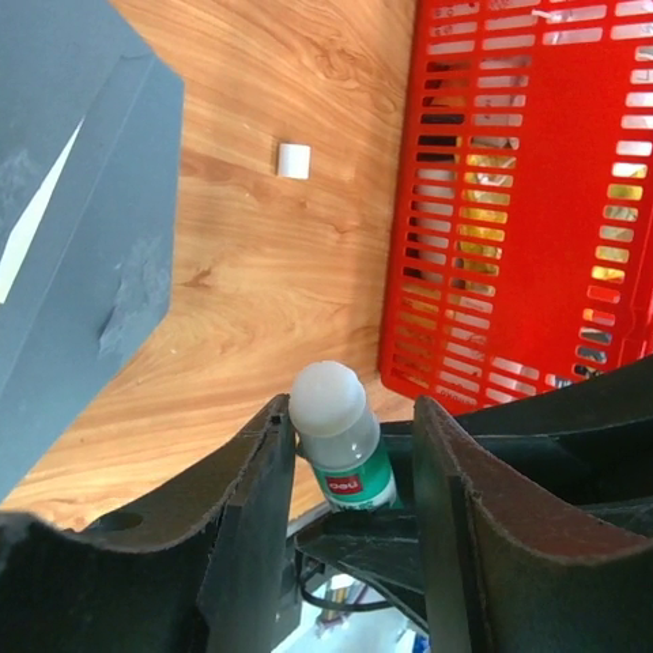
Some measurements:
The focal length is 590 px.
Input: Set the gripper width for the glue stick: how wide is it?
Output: Approximately 1.8 cm.
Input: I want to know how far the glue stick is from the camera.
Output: It's roughly 12.6 cm from the lens.
